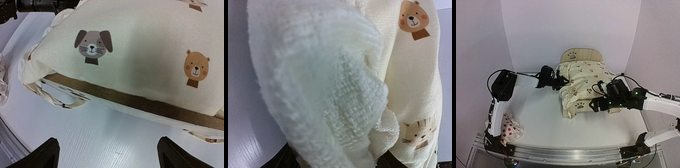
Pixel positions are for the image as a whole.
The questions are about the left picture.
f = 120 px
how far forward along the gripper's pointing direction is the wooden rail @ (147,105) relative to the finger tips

approximately 0.022 meters

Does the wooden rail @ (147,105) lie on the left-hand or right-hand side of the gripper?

right

